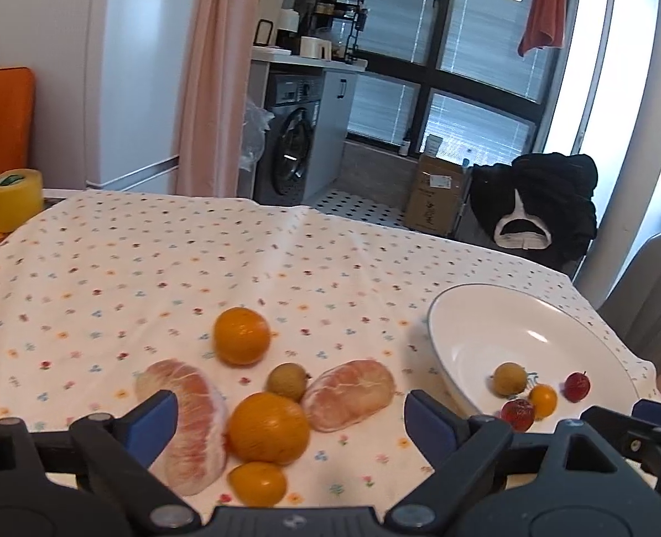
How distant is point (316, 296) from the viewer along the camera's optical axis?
360mm

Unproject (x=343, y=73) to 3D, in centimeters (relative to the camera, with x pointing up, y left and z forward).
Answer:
(114.6, -9.3, 222.7)

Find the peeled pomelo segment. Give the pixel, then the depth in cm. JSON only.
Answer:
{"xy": [348, 395], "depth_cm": 24.4}

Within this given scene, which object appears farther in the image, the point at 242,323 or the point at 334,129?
the point at 334,129

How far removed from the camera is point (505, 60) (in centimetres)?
226.5

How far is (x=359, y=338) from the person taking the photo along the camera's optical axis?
0.322m

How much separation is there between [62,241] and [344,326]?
28.4 centimetres

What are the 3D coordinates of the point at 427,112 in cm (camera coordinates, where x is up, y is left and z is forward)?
(106.1, -66.9, 261.1)

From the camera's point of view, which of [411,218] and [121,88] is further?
[411,218]

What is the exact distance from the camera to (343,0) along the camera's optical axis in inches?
91.89

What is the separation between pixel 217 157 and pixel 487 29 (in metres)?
2.112

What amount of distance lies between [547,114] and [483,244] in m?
1.637

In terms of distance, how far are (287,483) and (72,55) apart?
0.964 meters

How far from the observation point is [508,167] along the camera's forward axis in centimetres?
118.7

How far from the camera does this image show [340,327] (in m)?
0.328

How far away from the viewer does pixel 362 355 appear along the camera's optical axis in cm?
30.2

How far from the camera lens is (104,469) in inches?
2.53

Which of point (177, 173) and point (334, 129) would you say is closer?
point (177, 173)
